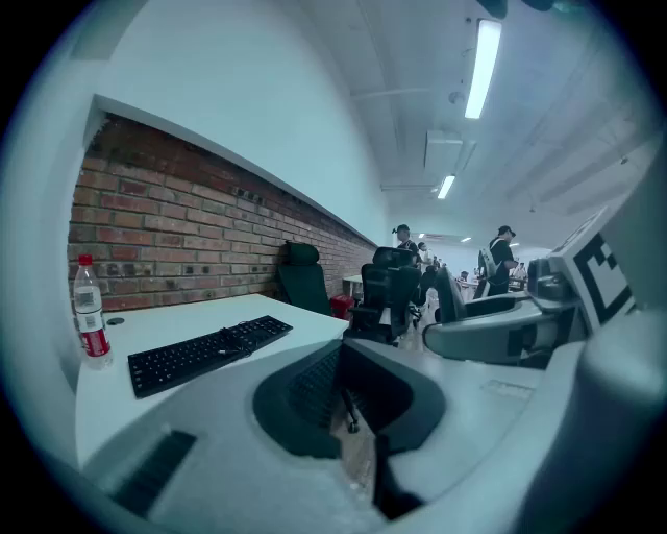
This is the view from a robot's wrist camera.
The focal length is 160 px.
[request] what depth is pixel (320, 191) at
[reply] about 1.17 m
[request] what depth is pixel (388, 169) at
[reply] about 3.11 m
[request] what depth is the keyboard located at (208, 354) at
[reply] about 0.27 m
[request] what depth is pixel (201, 294) at
[reply] about 0.59 m
